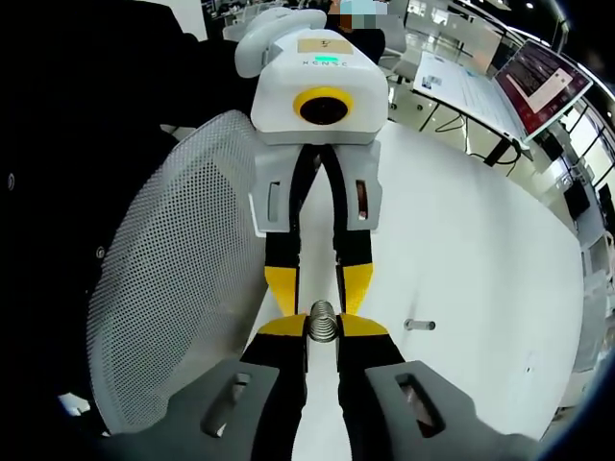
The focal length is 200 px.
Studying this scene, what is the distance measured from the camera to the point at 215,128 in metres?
0.165

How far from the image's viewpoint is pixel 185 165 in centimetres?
15.7

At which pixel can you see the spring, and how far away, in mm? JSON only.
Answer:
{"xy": [324, 321], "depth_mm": 107}

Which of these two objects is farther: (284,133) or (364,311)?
(364,311)

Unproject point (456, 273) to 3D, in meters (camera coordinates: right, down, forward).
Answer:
(0.226, 0.072, 0.263)

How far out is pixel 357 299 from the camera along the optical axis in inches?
5.13

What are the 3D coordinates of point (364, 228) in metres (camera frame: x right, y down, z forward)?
(0.032, 0.000, 0.130)

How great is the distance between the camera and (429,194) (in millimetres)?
323

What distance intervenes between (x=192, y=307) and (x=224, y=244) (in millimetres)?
88

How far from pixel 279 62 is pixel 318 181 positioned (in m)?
0.261

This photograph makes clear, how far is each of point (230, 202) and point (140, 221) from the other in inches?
4.13

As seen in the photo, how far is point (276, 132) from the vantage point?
0.338ft

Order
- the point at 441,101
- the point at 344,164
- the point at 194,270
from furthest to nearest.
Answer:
the point at 441,101 → the point at 194,270 → the point at 344,164

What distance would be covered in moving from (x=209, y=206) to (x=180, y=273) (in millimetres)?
79

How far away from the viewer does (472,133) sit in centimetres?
165.4

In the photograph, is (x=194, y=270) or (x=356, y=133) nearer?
(x=356, y=133)

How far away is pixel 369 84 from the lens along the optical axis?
0.228ft

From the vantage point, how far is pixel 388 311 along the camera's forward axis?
0.242 metres
